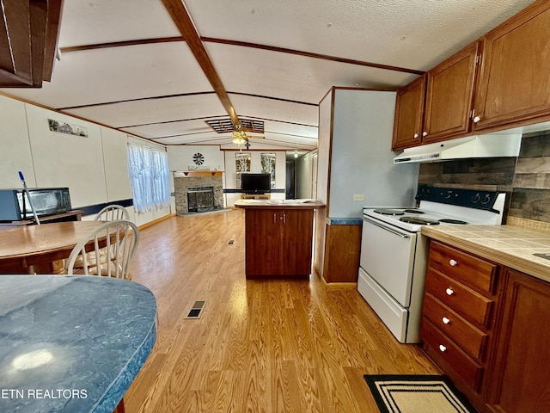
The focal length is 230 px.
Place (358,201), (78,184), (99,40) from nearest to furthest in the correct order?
(99,40) < (358,201) < (78,184)

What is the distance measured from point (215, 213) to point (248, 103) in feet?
14.8

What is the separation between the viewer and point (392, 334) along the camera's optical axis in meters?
1.85

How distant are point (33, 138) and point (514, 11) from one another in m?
4.79

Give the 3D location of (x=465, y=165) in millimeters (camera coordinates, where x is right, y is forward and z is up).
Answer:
(1613, 1912, 346)

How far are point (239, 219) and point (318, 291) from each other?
4179 mm

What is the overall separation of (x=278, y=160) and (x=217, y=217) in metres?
2.97

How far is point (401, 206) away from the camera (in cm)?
252

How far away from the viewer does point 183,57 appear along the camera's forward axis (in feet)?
7.09

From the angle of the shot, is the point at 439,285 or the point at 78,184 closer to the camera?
the point at 439,285

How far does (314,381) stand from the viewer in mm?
1432

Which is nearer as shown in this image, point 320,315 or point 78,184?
point 320,315

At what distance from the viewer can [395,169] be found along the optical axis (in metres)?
2.45

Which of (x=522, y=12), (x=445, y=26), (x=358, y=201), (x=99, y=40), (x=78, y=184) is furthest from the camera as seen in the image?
(x=78, y=184)

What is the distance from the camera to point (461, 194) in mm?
1866

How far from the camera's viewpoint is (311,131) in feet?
16.2

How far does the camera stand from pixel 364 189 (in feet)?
8.13

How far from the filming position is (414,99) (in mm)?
2113

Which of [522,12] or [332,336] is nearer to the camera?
[522,12]

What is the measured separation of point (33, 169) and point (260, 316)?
3.42 m

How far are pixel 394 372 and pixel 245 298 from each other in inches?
55.6

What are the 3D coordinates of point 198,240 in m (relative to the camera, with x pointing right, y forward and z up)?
(-1.50, 4.44, -0.67)

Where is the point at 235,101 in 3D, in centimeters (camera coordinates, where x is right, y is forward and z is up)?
(-62, 353, 163)
